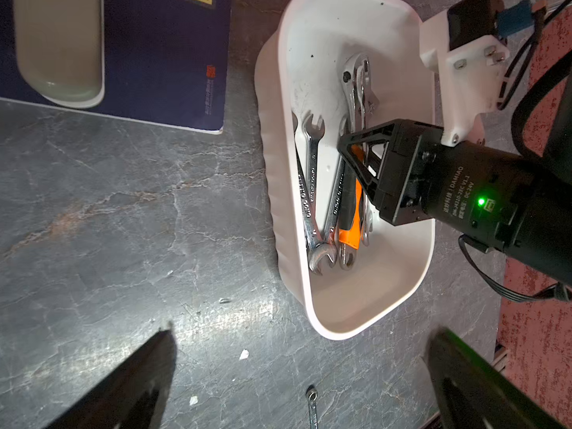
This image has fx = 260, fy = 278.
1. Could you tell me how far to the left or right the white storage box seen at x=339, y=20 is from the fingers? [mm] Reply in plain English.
Compared with the fingertips, the white storage box seen at x=339, y=20 sits off to the side by 31 millimetres to the right.
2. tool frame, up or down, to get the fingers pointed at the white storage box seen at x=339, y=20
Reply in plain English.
For pointing at the white storage box seen at x=339, y=20, the required vertical shift in the gripper's own frame is up.
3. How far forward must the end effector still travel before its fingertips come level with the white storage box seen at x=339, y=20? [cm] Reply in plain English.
In the pointing direction, the distance still to close between the jaws and the white storage box seen at x=339, y=20 is 18.8 centimetres.
